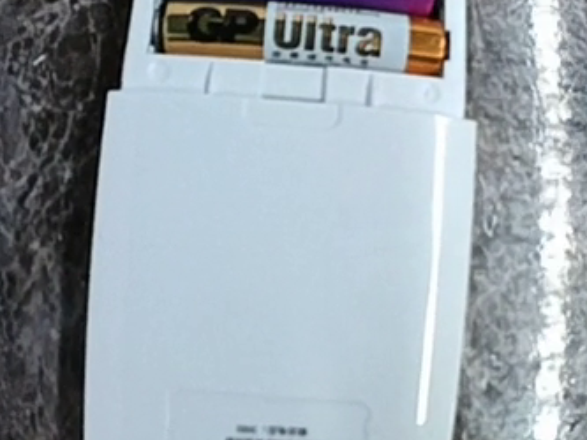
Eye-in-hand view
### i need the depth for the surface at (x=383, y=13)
9cm

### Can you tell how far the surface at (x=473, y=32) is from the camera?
10cm

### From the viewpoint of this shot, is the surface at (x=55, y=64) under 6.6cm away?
no

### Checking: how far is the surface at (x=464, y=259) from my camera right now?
8cm

